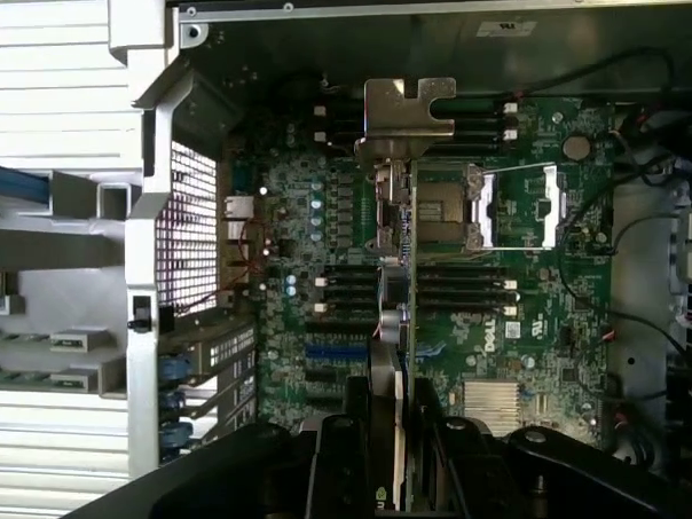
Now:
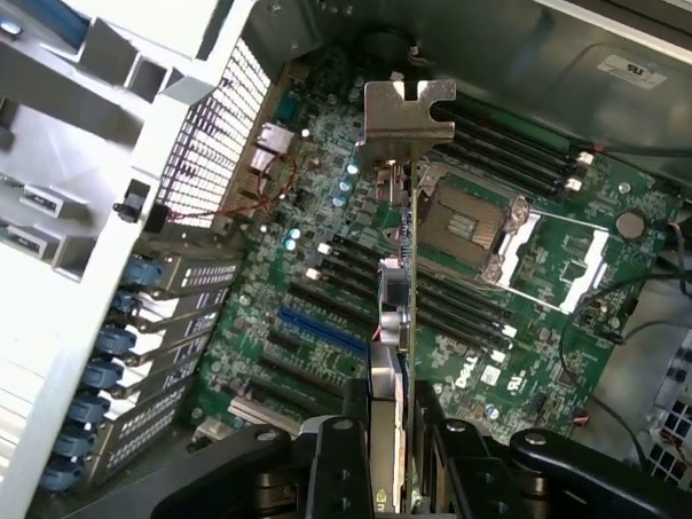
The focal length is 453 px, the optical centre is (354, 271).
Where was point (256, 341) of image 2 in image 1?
[297, 386]
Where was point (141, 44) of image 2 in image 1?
[97, 175]
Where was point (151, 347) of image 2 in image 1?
[208, 427]
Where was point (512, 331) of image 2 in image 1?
[513, 283]
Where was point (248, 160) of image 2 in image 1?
[224, 235]
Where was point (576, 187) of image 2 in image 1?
[513, 136]
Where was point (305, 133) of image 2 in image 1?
[263, 191]
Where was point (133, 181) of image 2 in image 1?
[135, 298]
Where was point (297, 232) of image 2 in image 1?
[292, 277]
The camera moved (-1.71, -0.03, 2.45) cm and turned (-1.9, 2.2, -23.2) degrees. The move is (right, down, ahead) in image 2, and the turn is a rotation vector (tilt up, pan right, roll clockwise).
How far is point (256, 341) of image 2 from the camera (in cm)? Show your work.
In image 1: (297, 386)
Lens distortion: small
With the camera's turn undone = (297, 386) rotated by (1.9, -2.2, 23.2) degrees = (242, 336)
Parallax in x = 242 - 256 = -14 px
Pixels from centre = 242 - 354 = -112 px
Depth = (focal length * move right - pixels from centre * move ahead) / parallax = (453 * (-1.71) - (-112) * 2.45) / (-14) = (-774.63 - (-274.4)) / (-14) = -500.23 / (-14) = 35.7 cm
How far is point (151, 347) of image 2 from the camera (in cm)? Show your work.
In image 1: (208, 427)
Lens distortion: small
With the camera's turn undone = (208, 427) rotated by (1.9, -2.2, 23.2) degrees = (143, 339)
Parallax in x = 143 - 151 = -8 px, too small to triangulate
Estimated depth ≈ 26.2 cm
